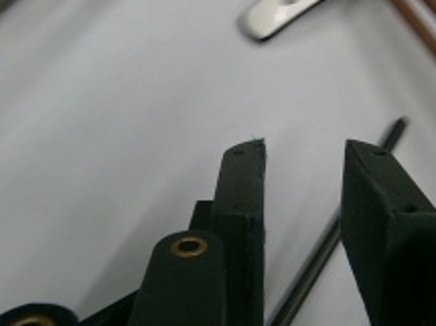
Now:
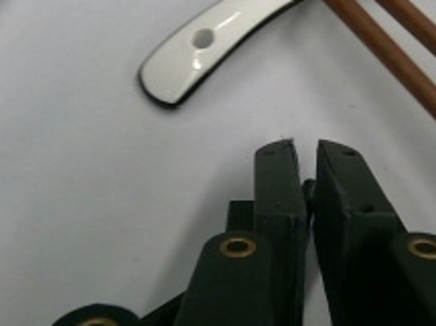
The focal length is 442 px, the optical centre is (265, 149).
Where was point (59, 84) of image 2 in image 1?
[187, 17]
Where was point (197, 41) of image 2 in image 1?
[284, 1]
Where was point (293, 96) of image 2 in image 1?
[344, 50]
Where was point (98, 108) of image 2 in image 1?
[211, 36]
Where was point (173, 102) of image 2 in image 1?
[262, 37]
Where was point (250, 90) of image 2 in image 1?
[314, 41]
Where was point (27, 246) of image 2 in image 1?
[160, 110]
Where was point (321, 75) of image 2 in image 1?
[366, 40]
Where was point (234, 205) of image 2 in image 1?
on the gripper
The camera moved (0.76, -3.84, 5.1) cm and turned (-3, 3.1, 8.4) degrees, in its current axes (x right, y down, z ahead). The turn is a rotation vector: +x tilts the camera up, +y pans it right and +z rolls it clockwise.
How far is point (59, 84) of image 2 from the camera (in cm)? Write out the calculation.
Same point in image 1: (187, 17)
Lens distortion: small
Without the rotation = (187, 17) rotated by (3, -3.1, -8.4) degrees = (140, 5)
Parallax in x = 140 - 59 = 81 px
Pixels from centre = 140 - 265 = -125 px
Depth = (focal length · move right - pixels from centre · move ahead) / parallax = (442 · 0.76 - (-125) · 5.1) / 81 = (335.92 - (-637.5)) / 81 = 973.42 / 81 = 12.0 cm
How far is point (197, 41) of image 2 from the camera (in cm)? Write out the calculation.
Same point in image 1: (284, 1)
Lens distortion: small
Without the rotation = (284, 1) rotated by (3, -3.1, -8.4) degrees = (236, -25)
Parallax in y = -25 - 41 = -66 px
Pixels from centre = -25 - 149 = -174 px
Depth = (focal length · move down - pixels from centre · move ahead) / parallax = (442 · (-3.84) - (-174) · 5.1) / (-66) = (-1697.28 - (-887.4)) / (-66) = -809.88 / (-66) = 12.3 cm
